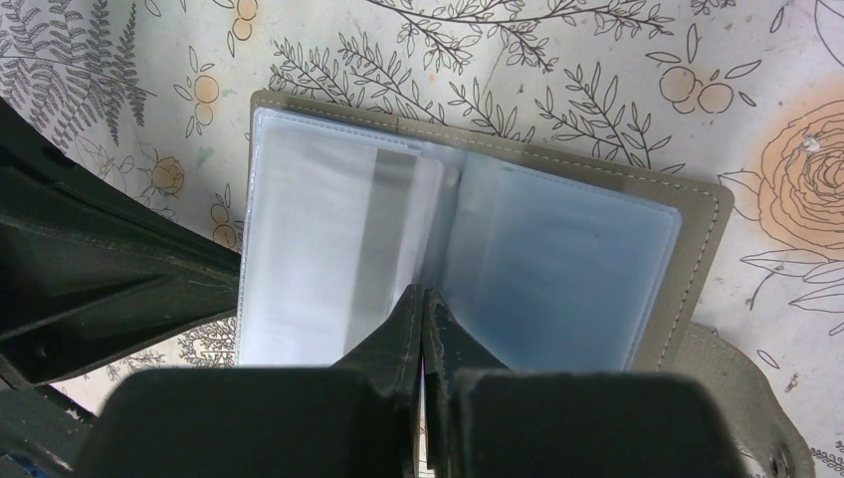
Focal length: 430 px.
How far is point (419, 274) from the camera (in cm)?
14.6
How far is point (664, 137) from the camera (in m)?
0.123
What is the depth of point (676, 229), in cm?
11.3
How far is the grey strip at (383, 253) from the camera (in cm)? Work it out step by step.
Real span ≈ 1.3 cm
Edges: (361, 249), (397, 256)
Span in pixels = √((397 - 361)² + (256 - 249)²) = 37 px
Distance = focal length × real span / span in pixels = 430 × 1.3 / 37 = 15.1 cm
